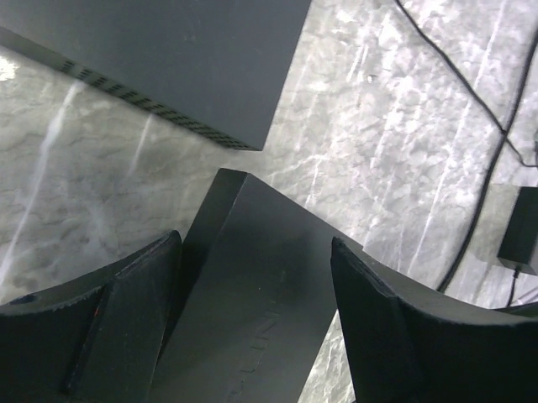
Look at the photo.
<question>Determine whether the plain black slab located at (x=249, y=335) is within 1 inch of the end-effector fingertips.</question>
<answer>no</answer>
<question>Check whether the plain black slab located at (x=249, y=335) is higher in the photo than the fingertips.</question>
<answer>no</answer>
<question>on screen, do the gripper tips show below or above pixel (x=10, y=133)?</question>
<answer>below</answer>
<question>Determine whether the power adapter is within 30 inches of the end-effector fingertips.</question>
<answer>yes</answer>
